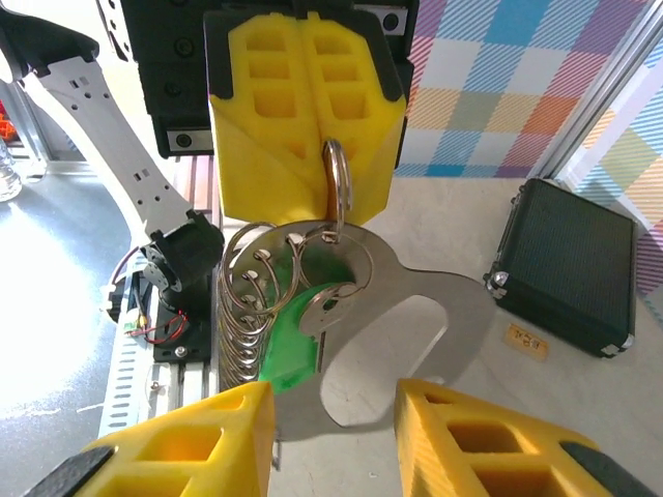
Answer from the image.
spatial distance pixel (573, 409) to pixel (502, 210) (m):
0.38
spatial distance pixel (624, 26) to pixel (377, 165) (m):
0.86
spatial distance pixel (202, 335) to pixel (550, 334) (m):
0.52
